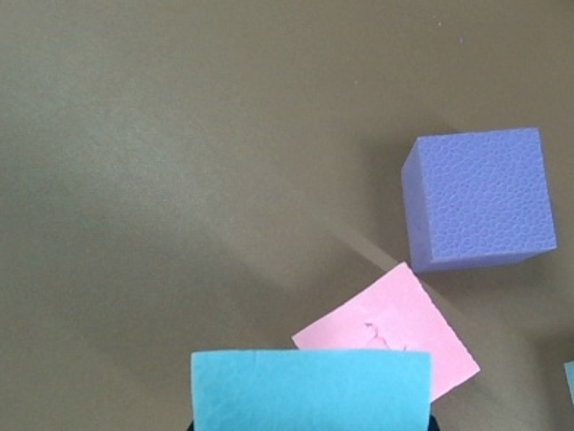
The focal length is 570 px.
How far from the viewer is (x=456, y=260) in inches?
10.09

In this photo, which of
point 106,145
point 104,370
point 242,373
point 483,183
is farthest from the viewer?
point 106,145

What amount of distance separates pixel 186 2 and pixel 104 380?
225mm

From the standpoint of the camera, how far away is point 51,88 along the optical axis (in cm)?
35.2

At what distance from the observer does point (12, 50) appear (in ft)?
1.18

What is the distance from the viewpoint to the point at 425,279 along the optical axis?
31.2 cm

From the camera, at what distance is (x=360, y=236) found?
1.050ft

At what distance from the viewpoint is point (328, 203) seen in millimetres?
325

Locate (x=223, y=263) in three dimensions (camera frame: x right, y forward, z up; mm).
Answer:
(-35, 323, -27)

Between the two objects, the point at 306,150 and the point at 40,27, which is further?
the point at 40,27

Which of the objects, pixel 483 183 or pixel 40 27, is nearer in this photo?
pixel 483 183

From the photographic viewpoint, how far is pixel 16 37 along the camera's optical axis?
1.181ft

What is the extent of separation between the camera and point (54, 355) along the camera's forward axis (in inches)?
12.54

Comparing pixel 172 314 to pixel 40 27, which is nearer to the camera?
pixel 172 314

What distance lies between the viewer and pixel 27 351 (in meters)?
0.32

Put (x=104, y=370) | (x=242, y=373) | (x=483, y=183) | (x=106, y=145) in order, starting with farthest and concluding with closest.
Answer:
1. (x=106, y=145)
2. (x=104, y=370)
3. (x=483, y=183)
4. (x=242, y=373)

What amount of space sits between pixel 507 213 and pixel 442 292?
71mm

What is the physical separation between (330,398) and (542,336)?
21.6cm

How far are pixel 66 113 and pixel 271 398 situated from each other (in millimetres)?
267

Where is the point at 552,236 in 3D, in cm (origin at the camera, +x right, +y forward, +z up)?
(12.4, 25.2, -1.0)

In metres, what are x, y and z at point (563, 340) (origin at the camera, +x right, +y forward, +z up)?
(0.155, 0.299, -0.070)

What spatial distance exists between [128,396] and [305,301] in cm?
10.8

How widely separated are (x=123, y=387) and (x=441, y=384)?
0.17 metres
